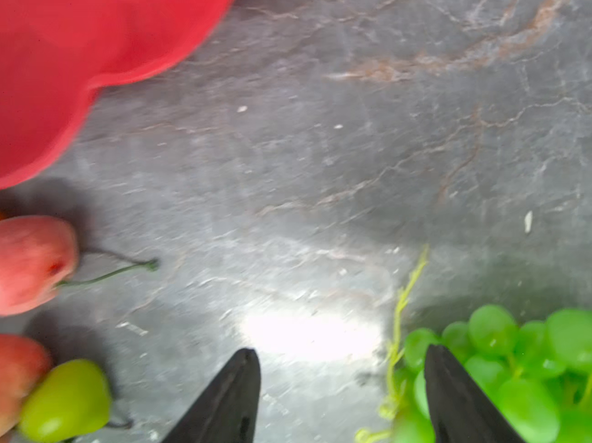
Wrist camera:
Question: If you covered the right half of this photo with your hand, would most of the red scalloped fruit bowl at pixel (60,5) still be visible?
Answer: yes

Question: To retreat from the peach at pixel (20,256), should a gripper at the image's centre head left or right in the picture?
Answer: right

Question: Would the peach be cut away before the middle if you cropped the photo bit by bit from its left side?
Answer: yes

